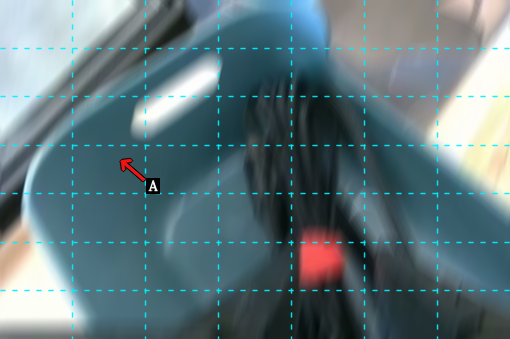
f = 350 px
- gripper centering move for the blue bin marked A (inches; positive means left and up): 3.9, 0.6
